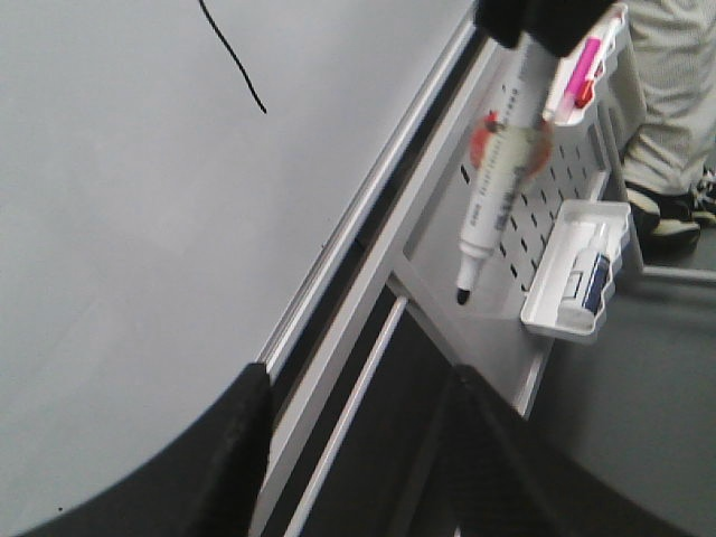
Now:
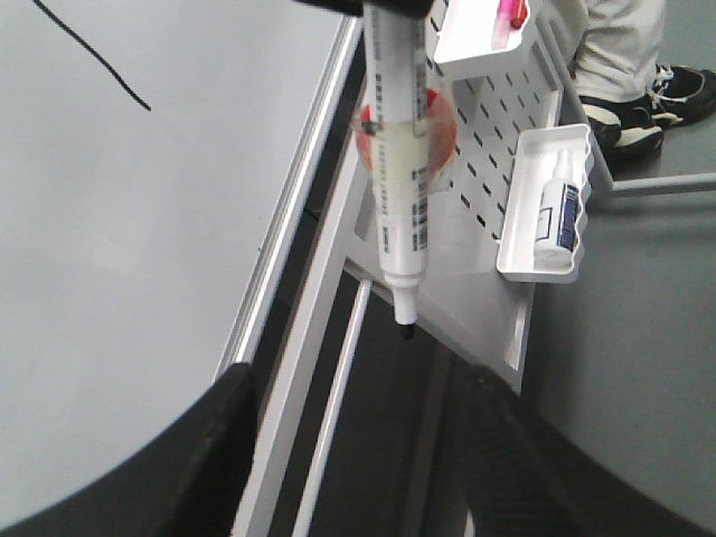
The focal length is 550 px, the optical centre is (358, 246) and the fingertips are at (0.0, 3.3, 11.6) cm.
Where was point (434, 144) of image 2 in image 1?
[534, 156]
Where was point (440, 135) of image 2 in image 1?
[538, 151]
